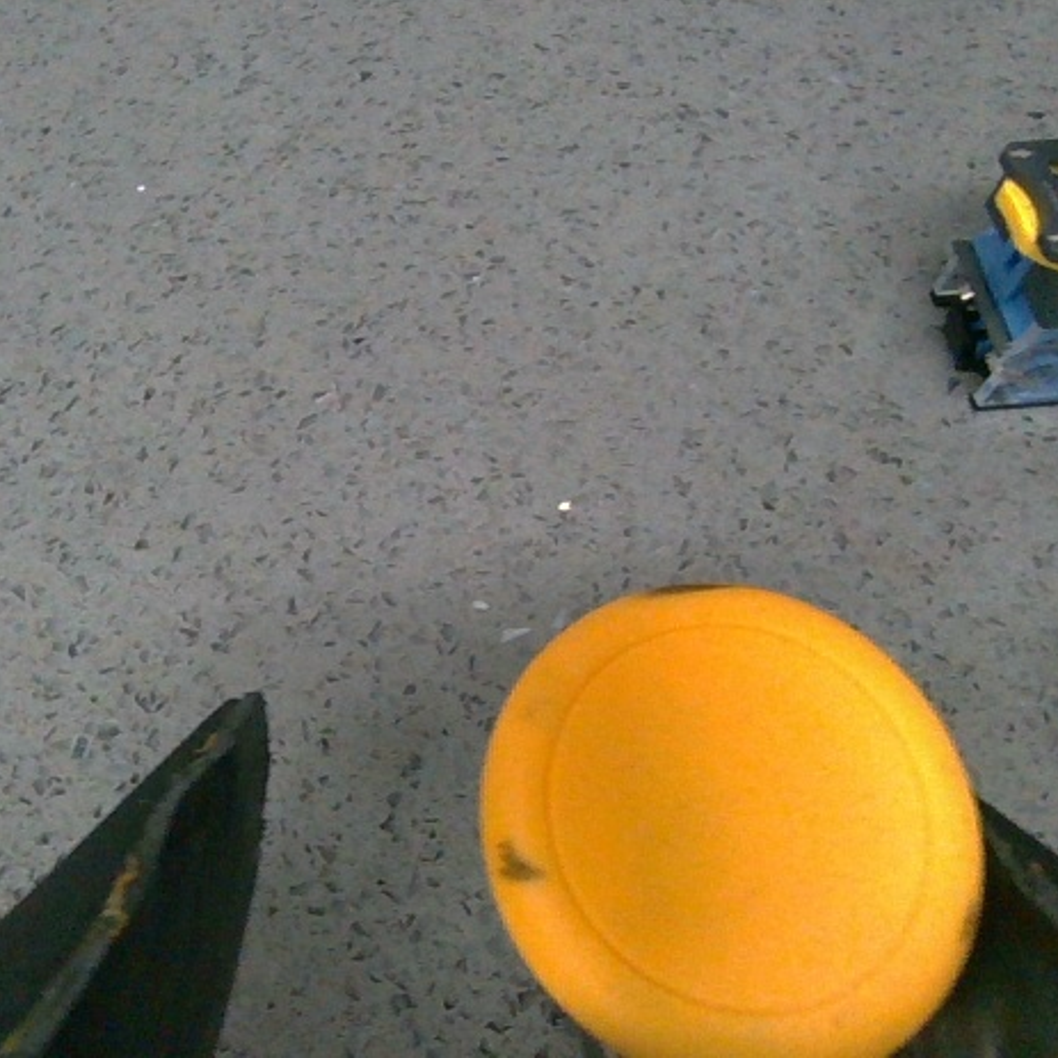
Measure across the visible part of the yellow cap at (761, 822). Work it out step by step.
True size ≈ 3.7 cm
Edges: (483, 822), (976, 822)
Apparent size = 976 − 483 = 493 px
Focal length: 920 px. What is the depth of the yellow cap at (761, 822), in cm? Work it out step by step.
Distance from the camera = focal length × true size / apparent size = 920 × 3.7 / 493 = 6.9 cm
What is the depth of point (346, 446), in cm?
17.4
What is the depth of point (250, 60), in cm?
23.2
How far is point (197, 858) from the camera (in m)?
0.077
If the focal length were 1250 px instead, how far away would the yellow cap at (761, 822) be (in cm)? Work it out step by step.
Distance from the camera = focal length × true size / apparent size = 1250 × 3.7 / 493 = 9.4 cm
